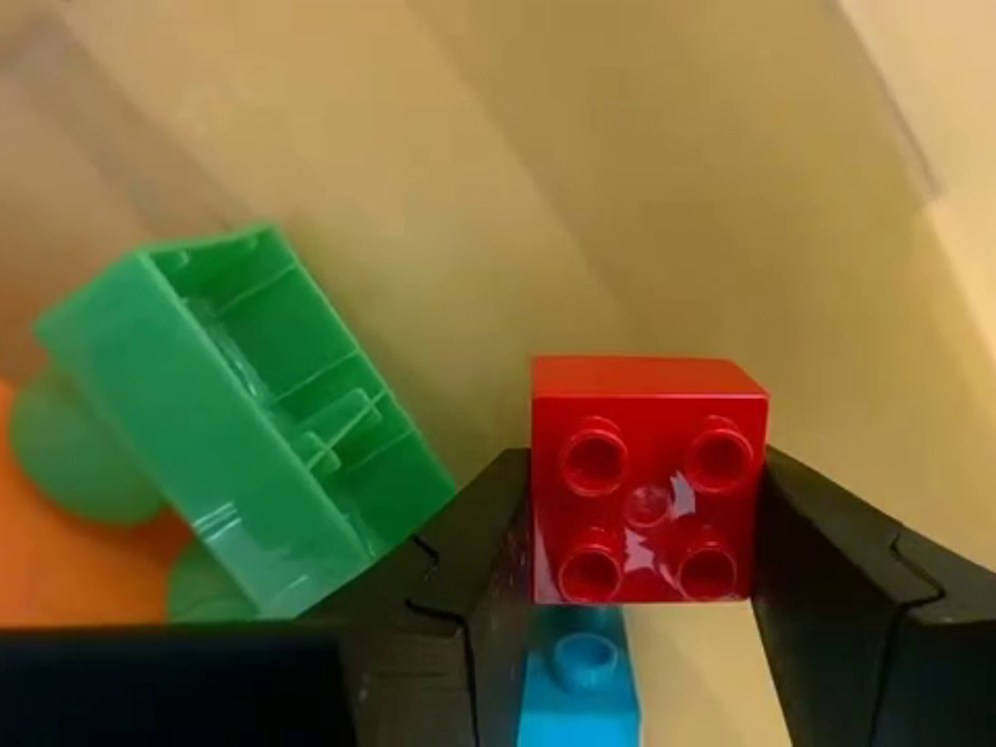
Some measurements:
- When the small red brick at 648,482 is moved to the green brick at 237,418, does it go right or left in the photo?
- Left
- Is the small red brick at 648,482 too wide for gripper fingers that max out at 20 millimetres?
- Yes
